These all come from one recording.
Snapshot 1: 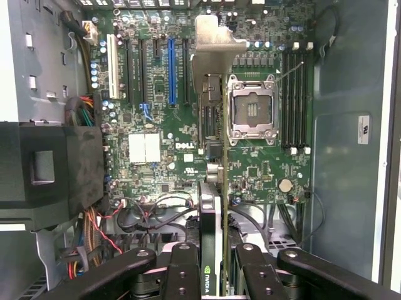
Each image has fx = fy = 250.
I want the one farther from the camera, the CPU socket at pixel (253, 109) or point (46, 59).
CPU socket at pixel (253, 109)
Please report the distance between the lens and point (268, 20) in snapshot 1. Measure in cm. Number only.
35.0
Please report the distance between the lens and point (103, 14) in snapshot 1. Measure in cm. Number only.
34.1
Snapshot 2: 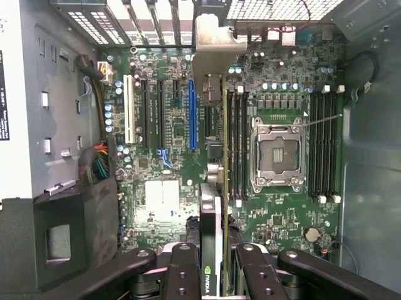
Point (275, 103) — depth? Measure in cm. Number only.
32.6
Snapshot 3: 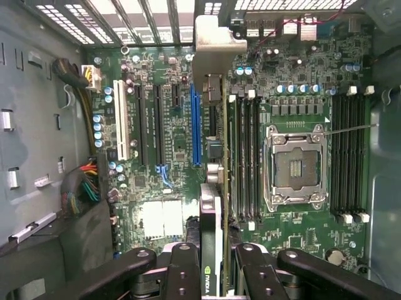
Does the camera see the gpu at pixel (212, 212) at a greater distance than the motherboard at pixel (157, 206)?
Nope
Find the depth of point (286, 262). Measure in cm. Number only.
9.5
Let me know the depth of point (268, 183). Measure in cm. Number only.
28.9
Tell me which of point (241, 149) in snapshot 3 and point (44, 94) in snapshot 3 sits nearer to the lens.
point (44, 94) in snapshot 3
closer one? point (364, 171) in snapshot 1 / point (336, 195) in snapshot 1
point (364, 171) in snapshot 1
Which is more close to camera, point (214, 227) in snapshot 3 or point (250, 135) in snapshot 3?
point (214, 227) in snapshot 3
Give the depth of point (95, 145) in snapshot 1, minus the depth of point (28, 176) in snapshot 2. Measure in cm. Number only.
12.9
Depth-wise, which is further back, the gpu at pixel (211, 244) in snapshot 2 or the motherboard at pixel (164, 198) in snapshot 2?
motherboard
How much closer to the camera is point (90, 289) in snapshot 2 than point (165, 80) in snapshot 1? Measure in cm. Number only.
27.9
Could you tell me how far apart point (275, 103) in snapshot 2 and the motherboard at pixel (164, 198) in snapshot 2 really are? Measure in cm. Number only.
19.5
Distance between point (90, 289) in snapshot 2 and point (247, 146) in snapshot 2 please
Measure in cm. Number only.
28.1
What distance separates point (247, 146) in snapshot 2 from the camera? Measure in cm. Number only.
33.3
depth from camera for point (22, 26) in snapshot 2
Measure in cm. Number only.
17.7
